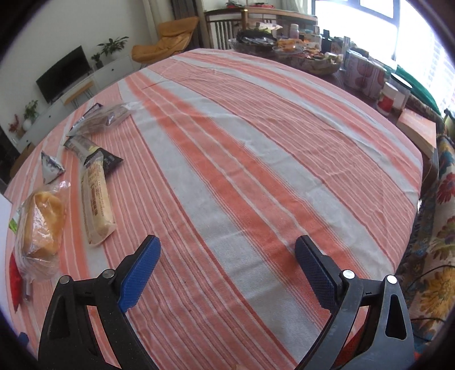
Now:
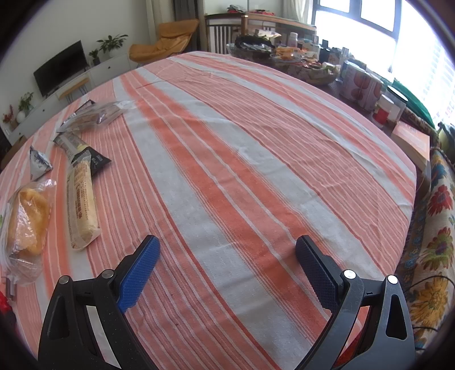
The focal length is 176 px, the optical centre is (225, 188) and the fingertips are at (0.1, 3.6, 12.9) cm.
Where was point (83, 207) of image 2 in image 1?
[99, 204]
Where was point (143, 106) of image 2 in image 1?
[150, 105]
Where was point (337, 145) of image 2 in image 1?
[341, 134]
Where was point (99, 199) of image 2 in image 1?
[113, 196]
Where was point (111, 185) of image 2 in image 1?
[124, 183]
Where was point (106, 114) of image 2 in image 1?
[115, 116]
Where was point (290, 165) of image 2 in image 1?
[295, 155]
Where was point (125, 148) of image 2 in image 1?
[136, 147]
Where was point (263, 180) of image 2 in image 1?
[269, 171]
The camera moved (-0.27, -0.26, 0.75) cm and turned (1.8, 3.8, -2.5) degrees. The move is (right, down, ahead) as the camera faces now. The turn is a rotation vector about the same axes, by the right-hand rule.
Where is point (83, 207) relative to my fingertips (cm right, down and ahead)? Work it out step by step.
In image 1: (99, 204)
Lens distortion: too large to triangulate
Estimated depth ~ 11.0 cm
Right of the camera ~ -11.8 cm
Down from the camera ~ 1.6 cm
From the fingertips = (right, down, depth) - fingertips = (-11.8, 1.6, 11.0) - (0.1, 3.6, 12.9) = (-11.9, -2.0, -1.9) cm
Would closing now pinch that exact spot? no
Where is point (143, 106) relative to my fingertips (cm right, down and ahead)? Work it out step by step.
In image 1: (150, 105)
Lens distortion: too large to triangulate
Estimated depth ~ 23.2 cm
Right of the camera ~ -12.9 cm
Down from the camera ~ -12.9 cm
From the fingertips = (right, down, depth) - fingertips = (-12.9, -12.9, 23.2) - (0.1, 3.6, 12.9) = (-13.0, -16.5, 10.3) cm
Would closing now pinch that exact spot? no
